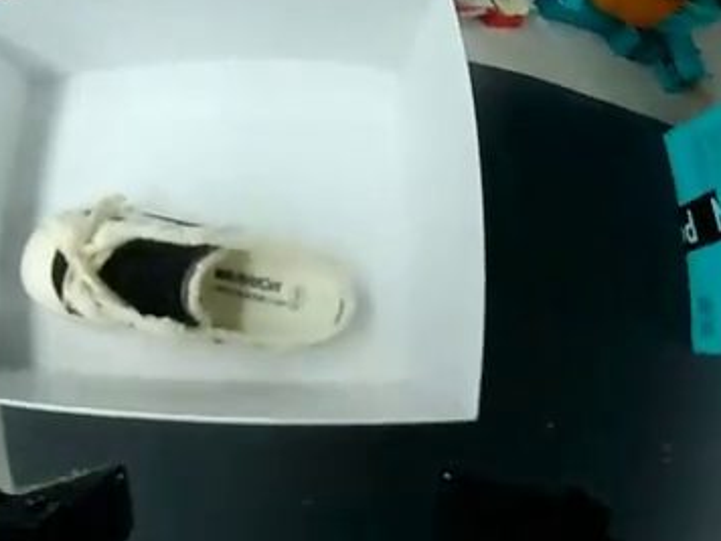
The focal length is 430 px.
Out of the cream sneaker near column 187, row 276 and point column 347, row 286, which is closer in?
The cream sneaker near column 187, row 276, it seems.
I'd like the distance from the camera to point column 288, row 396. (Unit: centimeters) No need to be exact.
27 centimeters from the camera.
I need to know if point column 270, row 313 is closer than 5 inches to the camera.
No.
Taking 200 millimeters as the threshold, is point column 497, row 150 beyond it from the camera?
Yes.
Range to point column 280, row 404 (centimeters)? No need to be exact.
Roughly 23 centimeters from the viewpoint.
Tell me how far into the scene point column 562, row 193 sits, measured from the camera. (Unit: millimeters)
405 millimeters from the camera.
